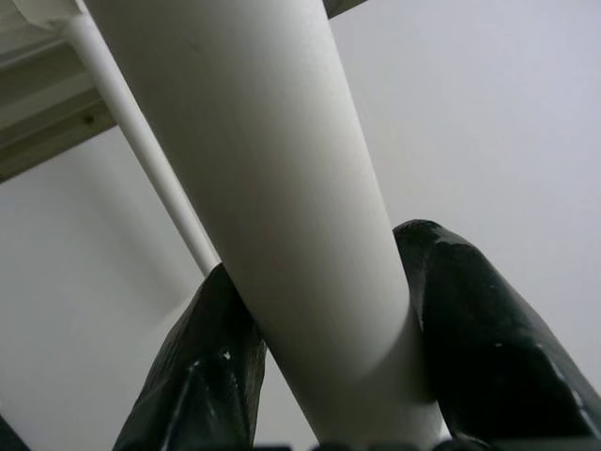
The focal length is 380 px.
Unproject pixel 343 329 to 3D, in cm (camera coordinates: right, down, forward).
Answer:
(0.7, 1.8, 6.2)

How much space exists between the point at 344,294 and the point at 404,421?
29 millimetres

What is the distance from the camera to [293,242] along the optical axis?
0.185 ft

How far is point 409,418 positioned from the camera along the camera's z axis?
0.07 metres

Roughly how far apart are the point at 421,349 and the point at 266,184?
0.04 meters

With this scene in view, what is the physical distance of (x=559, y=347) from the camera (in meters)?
0.06

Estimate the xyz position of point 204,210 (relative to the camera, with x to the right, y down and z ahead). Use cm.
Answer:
(-1.5, -0.1, 6.1)

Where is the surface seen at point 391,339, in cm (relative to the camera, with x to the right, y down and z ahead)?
(1.5, 2.1, 6.4)

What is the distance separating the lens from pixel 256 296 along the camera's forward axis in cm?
6.3

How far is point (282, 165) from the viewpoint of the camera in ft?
0.18

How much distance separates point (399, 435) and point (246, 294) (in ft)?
0.13

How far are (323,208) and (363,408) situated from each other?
0.125 ft

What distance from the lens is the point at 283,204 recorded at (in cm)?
5.5

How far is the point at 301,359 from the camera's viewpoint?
0.07 meters

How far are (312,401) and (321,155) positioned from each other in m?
0.05

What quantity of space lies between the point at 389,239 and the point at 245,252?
0.02 meters

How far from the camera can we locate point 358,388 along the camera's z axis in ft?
0.22

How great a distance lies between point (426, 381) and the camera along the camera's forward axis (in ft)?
0.22
